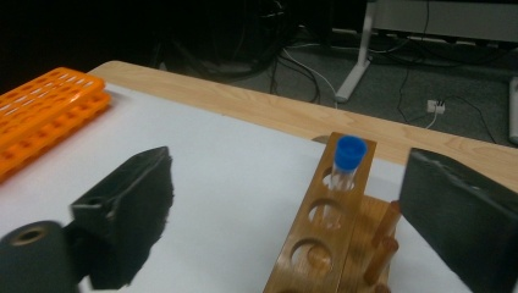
(1) Taking x to grow rightward, would the offset dx = x_centre - x_object for the blue cap at pixel (351, 147) be negative or positive?
Solution: negative
(2) Seen through the back of a slide of this image, which side holds the blue cap at pixel (351, 147), right or left?
Solution: left
